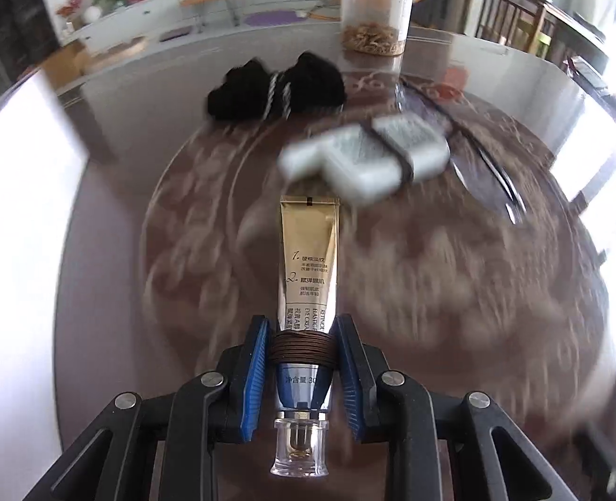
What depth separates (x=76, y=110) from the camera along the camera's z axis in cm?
23.0

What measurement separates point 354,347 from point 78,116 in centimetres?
35.1

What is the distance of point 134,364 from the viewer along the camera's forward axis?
10.7 centimetres

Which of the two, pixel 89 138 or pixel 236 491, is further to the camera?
pixel 89 138

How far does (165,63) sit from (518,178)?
377 millimetres

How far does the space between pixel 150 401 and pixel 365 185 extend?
12.4 centimetres

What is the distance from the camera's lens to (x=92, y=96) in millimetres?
243

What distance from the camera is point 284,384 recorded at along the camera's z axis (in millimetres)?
94

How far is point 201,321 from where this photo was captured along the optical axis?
119mm

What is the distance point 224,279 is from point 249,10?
2.71 m

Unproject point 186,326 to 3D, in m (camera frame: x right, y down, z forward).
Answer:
(-0.054, 0.034, 0.118)

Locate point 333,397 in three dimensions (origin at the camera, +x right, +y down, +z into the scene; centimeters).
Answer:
(1.0, 5.9, 10.5)

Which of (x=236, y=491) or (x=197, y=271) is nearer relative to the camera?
(x=236, y=491)

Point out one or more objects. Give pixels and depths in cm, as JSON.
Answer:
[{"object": "tube", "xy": [308, 273], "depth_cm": 10.8}]

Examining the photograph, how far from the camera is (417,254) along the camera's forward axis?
0.14 meters

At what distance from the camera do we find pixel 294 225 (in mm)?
110

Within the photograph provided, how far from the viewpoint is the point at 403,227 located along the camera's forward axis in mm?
144

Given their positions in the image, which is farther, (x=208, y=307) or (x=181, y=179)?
(x=181, y=179)
